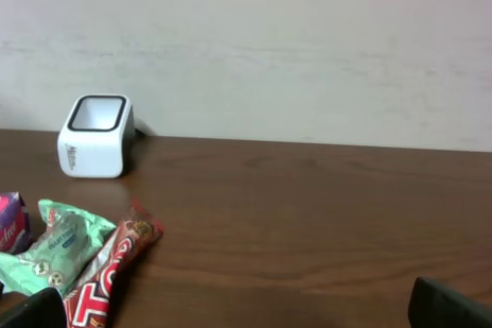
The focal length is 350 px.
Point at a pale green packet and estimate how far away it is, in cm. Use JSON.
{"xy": [47, 266], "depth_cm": 28.1}
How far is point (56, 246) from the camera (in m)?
0.297
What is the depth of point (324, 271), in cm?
33.8
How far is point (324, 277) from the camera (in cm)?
33.1
